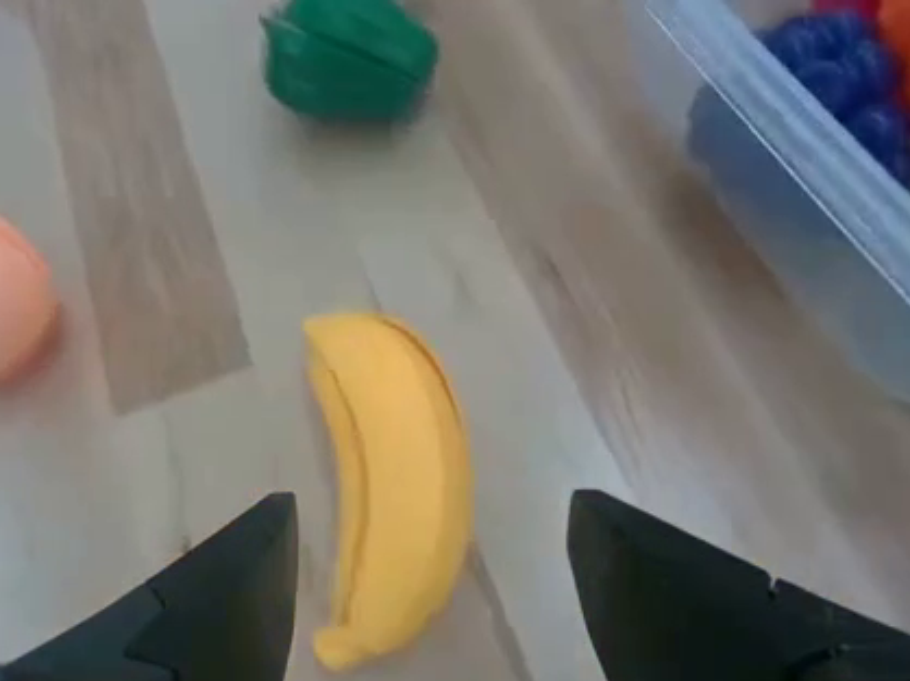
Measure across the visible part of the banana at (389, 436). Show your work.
Actual size ≈ 8.4 cm
Endpoints: (386, 319), (395, 650)
Size in pixels = √((395 - 386)² + (650 - 319)²) = 331 px
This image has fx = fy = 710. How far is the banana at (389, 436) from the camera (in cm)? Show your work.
Depth = focal length × actual size / size in pixels = 710 × 8.4 / 331 = 18.0 cm
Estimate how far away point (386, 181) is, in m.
0.240
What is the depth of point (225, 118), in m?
0.261
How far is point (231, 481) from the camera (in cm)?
20.8
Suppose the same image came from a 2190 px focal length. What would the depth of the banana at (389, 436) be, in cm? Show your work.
Depth = focal length × actual size / size in pixels = 2190 × 8.4 / 331 = 55.6 cm
